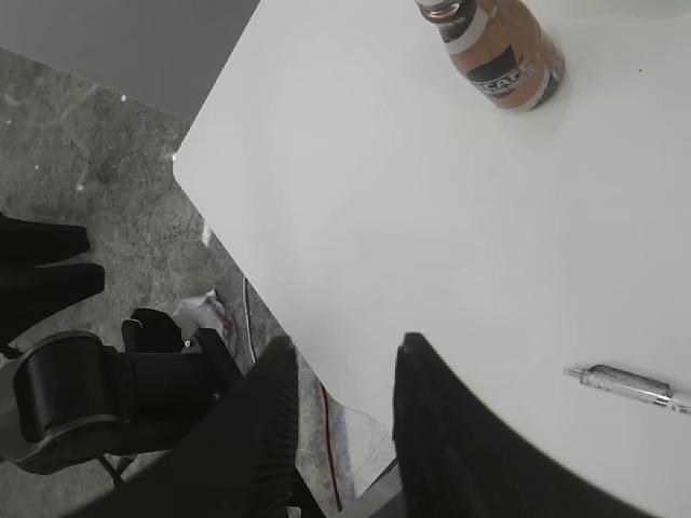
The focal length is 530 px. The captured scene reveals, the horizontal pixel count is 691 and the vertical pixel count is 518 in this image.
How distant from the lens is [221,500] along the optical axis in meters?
0.06

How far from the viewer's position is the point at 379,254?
0.48 meters

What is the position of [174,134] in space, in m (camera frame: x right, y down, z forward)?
(-0.675, -0.407, 2.073)

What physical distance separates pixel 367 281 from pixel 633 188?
0.748 feet

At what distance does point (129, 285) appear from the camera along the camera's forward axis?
2129mm

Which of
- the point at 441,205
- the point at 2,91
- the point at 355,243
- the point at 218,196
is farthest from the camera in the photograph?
the point at 2,91

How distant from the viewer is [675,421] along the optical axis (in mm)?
324

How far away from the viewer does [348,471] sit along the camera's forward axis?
131.6cm

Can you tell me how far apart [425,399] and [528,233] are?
336 mm

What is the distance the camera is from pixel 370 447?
127.5 cm

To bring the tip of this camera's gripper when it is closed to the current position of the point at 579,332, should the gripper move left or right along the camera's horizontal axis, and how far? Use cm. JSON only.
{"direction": "right", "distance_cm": 16.0}

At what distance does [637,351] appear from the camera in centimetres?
34.3

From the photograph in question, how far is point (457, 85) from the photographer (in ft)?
1.50

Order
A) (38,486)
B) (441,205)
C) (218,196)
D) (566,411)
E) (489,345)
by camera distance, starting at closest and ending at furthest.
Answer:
(566,411) → (489,345) → (441,205) → (218,196) → (38,486)

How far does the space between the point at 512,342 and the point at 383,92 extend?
0.853ft

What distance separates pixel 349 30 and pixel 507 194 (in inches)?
10.10

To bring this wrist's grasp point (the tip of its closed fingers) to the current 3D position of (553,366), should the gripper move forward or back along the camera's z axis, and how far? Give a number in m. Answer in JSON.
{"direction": "forward", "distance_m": 0.253}

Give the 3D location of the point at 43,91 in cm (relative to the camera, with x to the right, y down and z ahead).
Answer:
(-166.3, -80.8, 292.4)

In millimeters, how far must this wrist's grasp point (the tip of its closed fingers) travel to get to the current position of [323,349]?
398

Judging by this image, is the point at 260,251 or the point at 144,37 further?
the point at 144,37

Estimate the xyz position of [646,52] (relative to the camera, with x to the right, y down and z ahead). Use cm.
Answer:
(20.5, -12.8, 36.7)

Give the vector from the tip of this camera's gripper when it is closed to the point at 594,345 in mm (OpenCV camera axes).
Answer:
(167, 47, 238)

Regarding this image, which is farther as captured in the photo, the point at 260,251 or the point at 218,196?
the point at 218,196

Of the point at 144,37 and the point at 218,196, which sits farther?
the point at 144,37

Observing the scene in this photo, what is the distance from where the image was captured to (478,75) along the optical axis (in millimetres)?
357

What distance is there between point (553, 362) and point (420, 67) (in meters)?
0.28

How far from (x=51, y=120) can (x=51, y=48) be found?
2.02 meters
